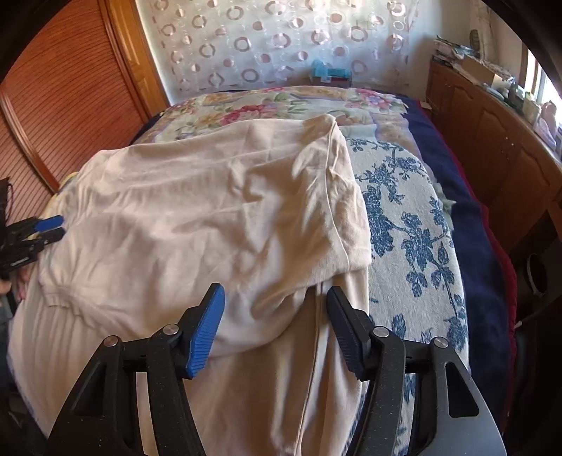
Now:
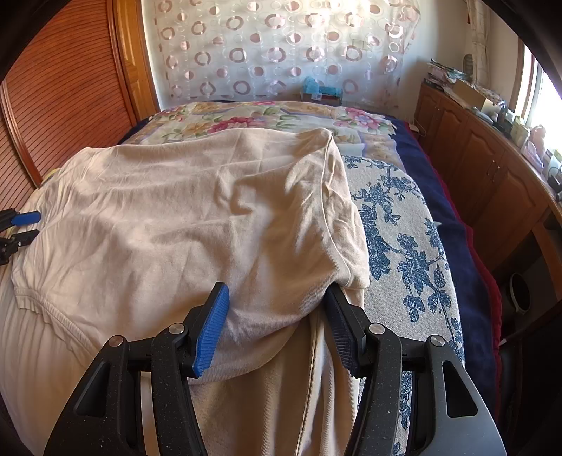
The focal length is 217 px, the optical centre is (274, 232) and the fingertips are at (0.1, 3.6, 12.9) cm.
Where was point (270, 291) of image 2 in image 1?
[280, 268]
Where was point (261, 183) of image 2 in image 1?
[270, 171]
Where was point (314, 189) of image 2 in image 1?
[319, 175]
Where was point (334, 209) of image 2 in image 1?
[338, 191]
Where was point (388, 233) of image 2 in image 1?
[392, 212]
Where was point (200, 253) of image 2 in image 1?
[217, 238]
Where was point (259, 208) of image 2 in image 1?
[269, 194]
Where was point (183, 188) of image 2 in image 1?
[198, 181]
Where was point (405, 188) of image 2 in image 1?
[410, 168]
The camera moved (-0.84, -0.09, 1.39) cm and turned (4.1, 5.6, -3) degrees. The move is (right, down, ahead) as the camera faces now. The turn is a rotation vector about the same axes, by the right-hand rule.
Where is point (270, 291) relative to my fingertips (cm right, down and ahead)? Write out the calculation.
Same point in image 1: (280, 268)
Lens distortion: small
Corrected for the turn = (280, 268) rotated by (-4.1, -5.6, 3) degrees = (256, 284)
Parallax in x = 256 - 270 = -14 px
Pixels from centre = 256 - 274 = -18 px
Depth = (focal length * move right - pixels from centre * move ahead) / parallax = (217 * (-0.84) - (-18) * 1.39) / (-14) = (-182.28 - (-25.02)) / (-14) = -157.26 / (-14) = 11.2 cm
Right of the camera = (x - centre x) * depth / focal length = (270 - 274) * 11.2 / 217 = -0.2 cm
Down from the camera = (y - centre y) * depth / focal length = (291 - 232) * 11.2 / 217 = 3.0 cm
From the fingertips = (right, down, depth) - fingertips = (-0.2, 3.0, 11.2) - (0.1, 3.6, 12.9) = (-0.3, -0.6, -1.7) cm
If I closed now, would that point be between the fingertips? yes
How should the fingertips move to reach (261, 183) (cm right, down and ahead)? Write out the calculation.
Same point in image 1: (270, 171)
Lens distortion: small
Corrected for the turn = (270, 171) rotated by (-4.1, -5.6, 3) degrees = (252, 186)
Parallax in x = 252 - 261 = -9 px, too small to triangulate
Depth ~ 17.1 cm
Right of the camera = (x - centre x) * depth / focal length = (261 - 274) * 17.1 / 217 = -1.0 cm
Down from the camera = (y - centre y) * depth / focal length = (183 - 232) * 17.1 / 217 = -3.9 cm
From the fingertips = (right, down, depth) - fingertips = (-1.0, -3.9, 17.1) - (0.1, 3.6, 12.9) = (-1.1, -7.5, 4.2) cm
If I closed now, would that point be between the fingertips? no
